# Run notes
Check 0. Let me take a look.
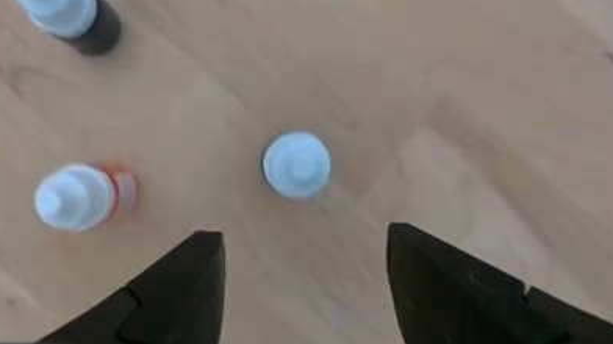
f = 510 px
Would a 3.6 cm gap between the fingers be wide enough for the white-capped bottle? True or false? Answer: true
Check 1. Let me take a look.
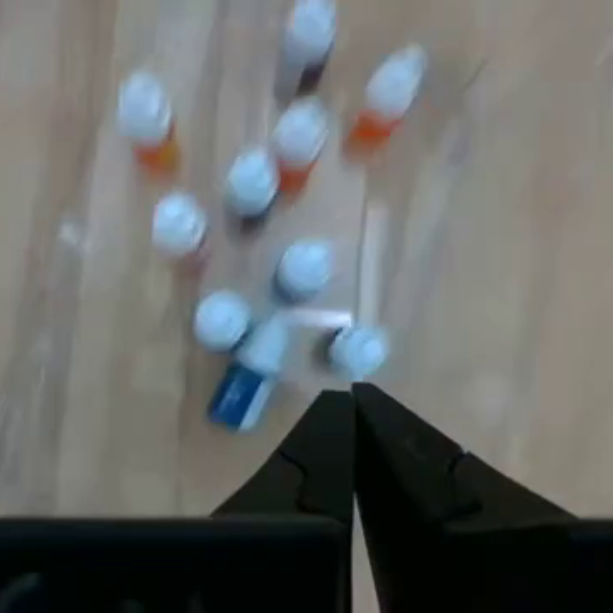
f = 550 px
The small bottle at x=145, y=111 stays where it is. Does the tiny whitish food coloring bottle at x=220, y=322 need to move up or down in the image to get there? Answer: up
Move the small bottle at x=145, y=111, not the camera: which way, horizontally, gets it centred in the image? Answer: right
